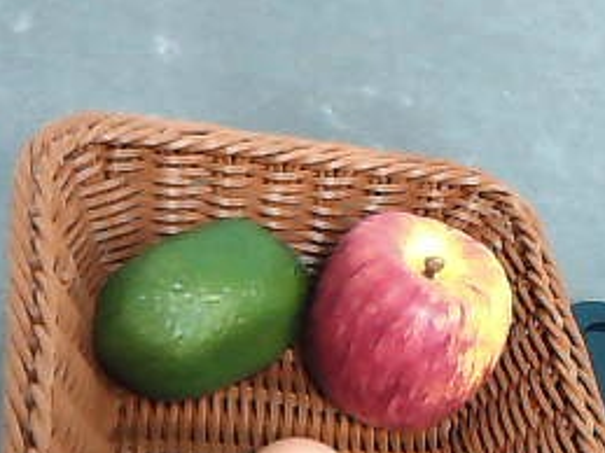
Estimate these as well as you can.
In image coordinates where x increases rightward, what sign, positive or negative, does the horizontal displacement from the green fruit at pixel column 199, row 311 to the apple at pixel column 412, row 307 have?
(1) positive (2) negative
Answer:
(1)
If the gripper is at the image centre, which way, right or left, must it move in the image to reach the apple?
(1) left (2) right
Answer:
(2)
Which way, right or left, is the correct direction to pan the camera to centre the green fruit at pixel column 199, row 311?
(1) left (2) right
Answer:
(1)
